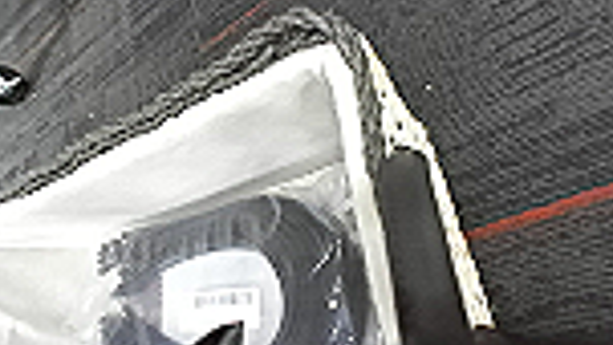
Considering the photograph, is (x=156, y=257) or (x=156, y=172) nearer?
(x=156, y=172)

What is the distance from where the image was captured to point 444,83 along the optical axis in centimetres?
29.4

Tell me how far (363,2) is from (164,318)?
34.7 centimetres

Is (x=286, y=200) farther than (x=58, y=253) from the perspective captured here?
No

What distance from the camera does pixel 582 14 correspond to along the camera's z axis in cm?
25.4

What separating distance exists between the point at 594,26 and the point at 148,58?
516mm

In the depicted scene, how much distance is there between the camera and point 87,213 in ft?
0.951

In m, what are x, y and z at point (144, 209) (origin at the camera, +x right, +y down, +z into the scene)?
(-0.140, 0.032, 0.304)

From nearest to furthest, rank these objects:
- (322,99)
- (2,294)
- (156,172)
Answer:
(322,99)
(156,172)
(2,294)

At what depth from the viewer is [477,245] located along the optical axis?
0.259 meters

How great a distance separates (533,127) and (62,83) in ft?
2.378

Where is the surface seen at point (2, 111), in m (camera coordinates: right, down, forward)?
(-0.650, -0.130, 0.744)

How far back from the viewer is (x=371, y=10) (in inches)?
13.52

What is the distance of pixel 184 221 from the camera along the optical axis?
0.299m

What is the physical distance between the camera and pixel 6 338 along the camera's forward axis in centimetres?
29.9

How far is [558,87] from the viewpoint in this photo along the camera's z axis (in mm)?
253

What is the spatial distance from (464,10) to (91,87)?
1.863 feet

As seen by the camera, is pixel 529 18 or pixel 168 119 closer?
pixel 168 119

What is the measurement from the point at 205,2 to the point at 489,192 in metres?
0.426

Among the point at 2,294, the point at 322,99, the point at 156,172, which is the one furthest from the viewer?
the point at 2,294

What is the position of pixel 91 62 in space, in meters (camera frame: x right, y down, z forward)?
(-0.368, -0.188, 0.598)

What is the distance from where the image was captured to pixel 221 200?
296 millimetres

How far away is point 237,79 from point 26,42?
2.790ft
